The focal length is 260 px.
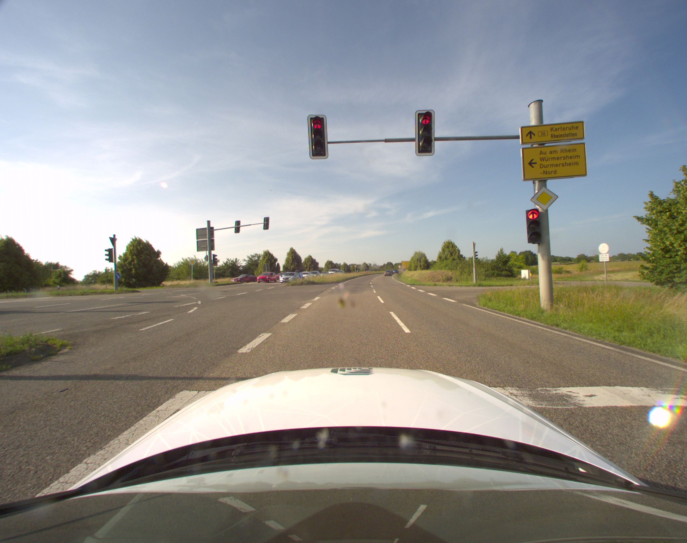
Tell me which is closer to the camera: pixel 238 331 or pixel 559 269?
pixel 238 331

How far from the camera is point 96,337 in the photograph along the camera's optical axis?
6.13 meters

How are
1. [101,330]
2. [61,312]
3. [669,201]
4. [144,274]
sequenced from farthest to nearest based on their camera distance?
[144,274], [669,201], [61,312], [101,330]

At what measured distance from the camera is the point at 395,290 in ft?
63.9

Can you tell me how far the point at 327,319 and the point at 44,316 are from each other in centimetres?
1084

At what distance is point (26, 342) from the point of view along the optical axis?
15.8 feet

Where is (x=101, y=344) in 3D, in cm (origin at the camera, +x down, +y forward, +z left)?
(159, 553, 532)

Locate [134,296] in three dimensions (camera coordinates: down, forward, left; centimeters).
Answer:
(181, 1811, 1509)

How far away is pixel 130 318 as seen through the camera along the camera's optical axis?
28.5 feet

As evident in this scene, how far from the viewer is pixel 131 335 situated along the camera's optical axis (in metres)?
6.32

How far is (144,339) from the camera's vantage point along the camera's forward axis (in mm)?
5840

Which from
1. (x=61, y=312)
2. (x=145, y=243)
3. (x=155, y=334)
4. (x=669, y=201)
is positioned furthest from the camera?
(x=145, y=243)

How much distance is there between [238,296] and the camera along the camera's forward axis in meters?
16.2

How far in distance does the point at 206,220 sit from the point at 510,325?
30.8 m

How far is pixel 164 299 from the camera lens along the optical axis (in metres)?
15.4

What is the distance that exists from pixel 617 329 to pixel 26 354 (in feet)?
39.3

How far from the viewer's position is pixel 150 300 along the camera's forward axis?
14.5 m

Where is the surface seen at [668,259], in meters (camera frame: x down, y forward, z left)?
(-0.46, 11.04, -13.75)

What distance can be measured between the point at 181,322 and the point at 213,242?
79.6ft

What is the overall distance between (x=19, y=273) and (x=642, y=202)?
61037 millimetres

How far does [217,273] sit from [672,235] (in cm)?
7406

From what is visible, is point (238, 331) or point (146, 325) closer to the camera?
point (238, 331)

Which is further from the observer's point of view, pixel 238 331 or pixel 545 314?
pixel 545 314
